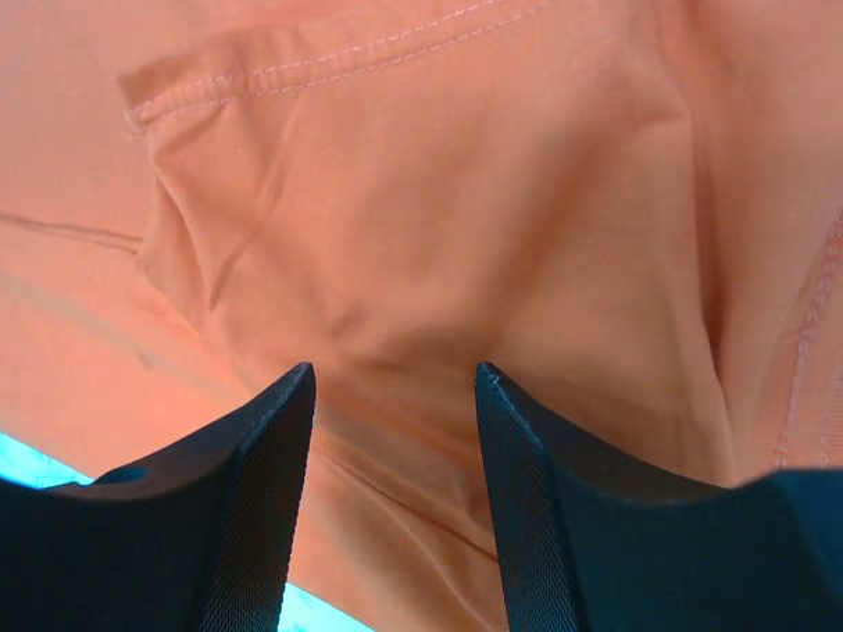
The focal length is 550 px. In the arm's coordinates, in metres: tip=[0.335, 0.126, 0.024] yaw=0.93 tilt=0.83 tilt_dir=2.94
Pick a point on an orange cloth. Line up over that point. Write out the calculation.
Orange cloth: pixel (563, 174)
Going straight down, the gripper lands at: (401, 370)
Error right in the picture ≈ 0.043 m
Error up in the picture ≈ 0.052 m
Picture right, in the arm's axes = (cos(yaw), sin(yaw)) = (cos(0.93), sin(0.93)) = (0.598, 0.802)
Picture up, in the arm's axes = (-sin(yaw), cos(yaw)) = (-0.802, 0.598)
Move = error right × picture right + error up × picture up = 0.043 × (0.598, 0.802) + 0.052 × (-0.802, 0.598) = (-0.016, 0.066) m
Target = tip + move = (0.335, 0.126) + (-0.016, 0.066) = (0.319, 0.192) m
Length of the move = √((-0.016)² + 0.066²) = 0.068 m
Lined up already (within 0.02 m)? 0.068 ≥ 0.02, so no
